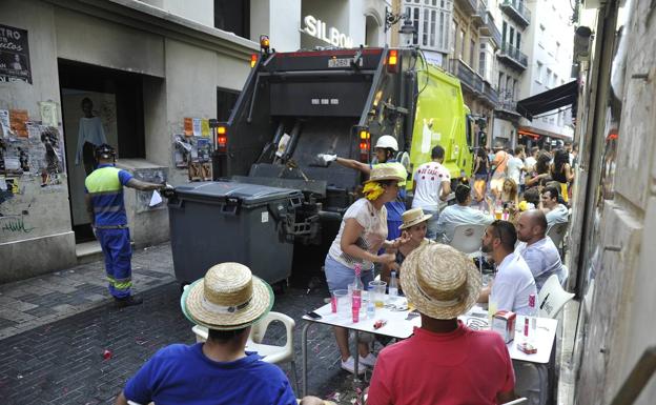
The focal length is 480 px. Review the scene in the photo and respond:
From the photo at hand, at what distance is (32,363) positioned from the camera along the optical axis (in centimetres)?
383

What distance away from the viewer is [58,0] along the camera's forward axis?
19.6ft

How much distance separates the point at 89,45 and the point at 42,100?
1111mm

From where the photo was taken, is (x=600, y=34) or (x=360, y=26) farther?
(x=360, y=26)

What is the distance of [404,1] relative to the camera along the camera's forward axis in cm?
2306

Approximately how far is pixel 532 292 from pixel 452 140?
5.69 meters

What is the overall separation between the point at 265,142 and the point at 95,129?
2613 mm

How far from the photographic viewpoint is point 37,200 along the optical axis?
19.3ft

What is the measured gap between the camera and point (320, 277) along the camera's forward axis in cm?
594

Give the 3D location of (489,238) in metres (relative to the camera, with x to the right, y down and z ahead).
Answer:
(1.09, 0.24, 3.26)

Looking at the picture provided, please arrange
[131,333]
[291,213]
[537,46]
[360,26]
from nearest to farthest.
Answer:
[131,333], [291,213], [360,26], [537,46]

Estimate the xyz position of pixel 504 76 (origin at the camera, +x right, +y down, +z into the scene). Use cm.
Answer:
(1366, -979, 3734)

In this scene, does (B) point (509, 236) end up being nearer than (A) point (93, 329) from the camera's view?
Yes

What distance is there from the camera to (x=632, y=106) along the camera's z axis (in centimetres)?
172

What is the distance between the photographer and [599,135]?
4973 mm

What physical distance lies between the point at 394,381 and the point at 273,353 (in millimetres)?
1361

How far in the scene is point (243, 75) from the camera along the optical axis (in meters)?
9.57

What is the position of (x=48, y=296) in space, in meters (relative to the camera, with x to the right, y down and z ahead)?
(-3.07, 1.03, 5.29)

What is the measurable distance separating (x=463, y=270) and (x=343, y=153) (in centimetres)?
471

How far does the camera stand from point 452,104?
848cm

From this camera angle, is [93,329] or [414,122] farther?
[414,122]

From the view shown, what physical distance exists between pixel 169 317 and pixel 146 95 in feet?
14.6

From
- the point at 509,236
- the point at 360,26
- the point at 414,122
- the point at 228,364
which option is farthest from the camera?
the point at 360,26
